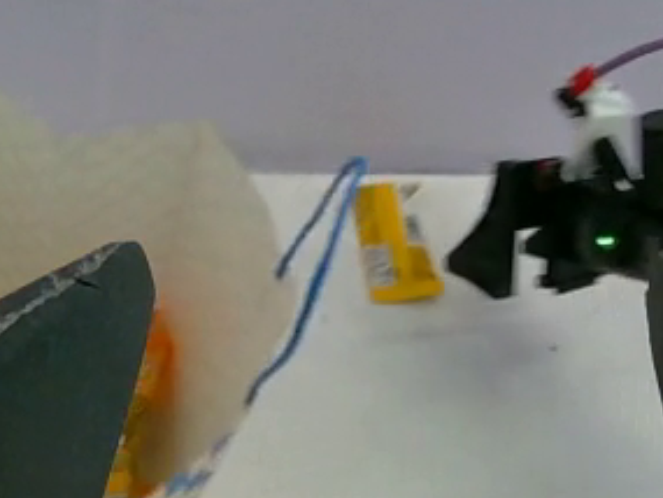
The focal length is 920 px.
the spot at (317,443)-the spot at (643,77) closer to camera ... The spot at (317,443)
true distance the spot at (440,115) to the spot at (643,77) ... 21.7 cm
depth order the spot at (103,268) vs the spot at (161,266) - farther ... The spot at (161,266)
the spot at (440,115) distance from viewpoint ... 87.5 cm
